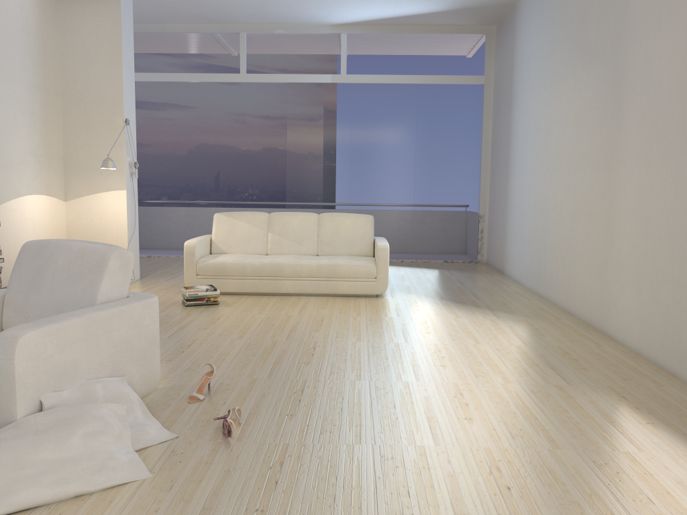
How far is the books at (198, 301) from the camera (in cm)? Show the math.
Edge pixels: (182, 301), (218, 301)
Actual span ~ 35.0 cm
Apparent span = 218 - 182 = 36 px
Focal length ~ 590 px
Distance from the camera = focal length * actual span / apparent span = 590 * 35.0 / 36 = 573.6 cm
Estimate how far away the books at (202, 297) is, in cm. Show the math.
Edge pixels: (182, 297), (218, 297)
Actual span ~ 35.6 cm
Apparent span = 218 - 182 = 36 px
Distance from the camera = focal length * actual span / apparent span = 590 * 35.6 / 36 = 583.4 cm
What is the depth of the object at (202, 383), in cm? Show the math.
Edge pixels: (210, 363), (196, 402)
Actual span ~ 23.1 cm
Apparent span = sqrt((210 - 196)**2 + (402 - 363)**2) = 41 px
Distance from the camera = focal length * actual span / apparent span = 590 * 23.1 / 41 = 332.4 cm
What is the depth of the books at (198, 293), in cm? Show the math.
Edge pixels: (181, 293), (220, 293)
Actual span ~ 37.8 cm
Apparent span = 220 - 181 = 39 px
Distance from the camera = focal length * actual span / apparent span = 590 * 37.8 / 39 = 571.8 cm
